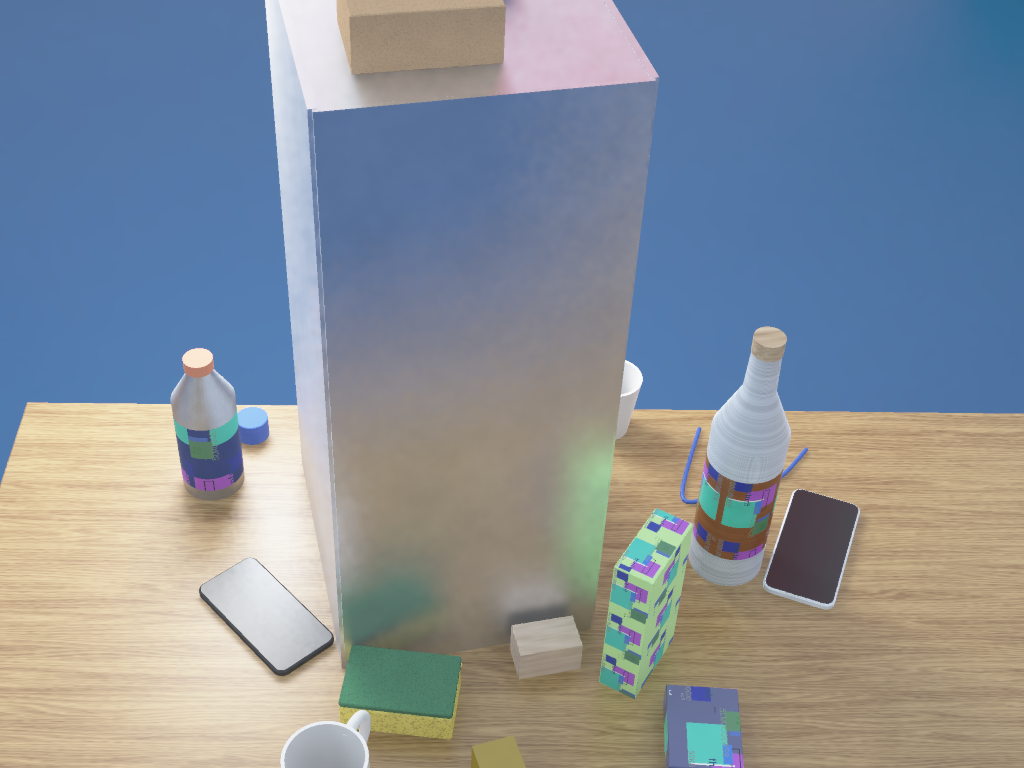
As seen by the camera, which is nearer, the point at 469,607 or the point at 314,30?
the point at 314,30

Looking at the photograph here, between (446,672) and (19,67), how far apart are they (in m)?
2.614

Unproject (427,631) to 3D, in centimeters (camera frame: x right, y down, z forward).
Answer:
(-8.0, 23.5, 138.3)

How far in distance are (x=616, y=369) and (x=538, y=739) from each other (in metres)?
0.370

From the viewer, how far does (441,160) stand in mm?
1034

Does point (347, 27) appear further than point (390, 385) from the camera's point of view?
No

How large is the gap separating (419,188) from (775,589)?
651mm

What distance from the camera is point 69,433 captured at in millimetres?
1619

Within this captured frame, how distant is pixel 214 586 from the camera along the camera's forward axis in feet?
4.770

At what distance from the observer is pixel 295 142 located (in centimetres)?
111.7

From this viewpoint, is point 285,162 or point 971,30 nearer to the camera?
point 285,162

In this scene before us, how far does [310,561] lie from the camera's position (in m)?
1.494

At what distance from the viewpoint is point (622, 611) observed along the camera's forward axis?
4.311 feet

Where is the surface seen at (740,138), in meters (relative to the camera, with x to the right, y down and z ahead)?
(0.529, -0.568, 3.372)

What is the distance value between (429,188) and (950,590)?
768 millimetres

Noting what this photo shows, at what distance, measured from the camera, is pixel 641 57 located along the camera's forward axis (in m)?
1.056

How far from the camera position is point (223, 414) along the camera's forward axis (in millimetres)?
1483

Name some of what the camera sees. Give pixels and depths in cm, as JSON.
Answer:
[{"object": "bottle", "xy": [742, 471], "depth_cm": 138.3}, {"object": "box", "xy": [421, 34], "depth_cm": 101.2}]
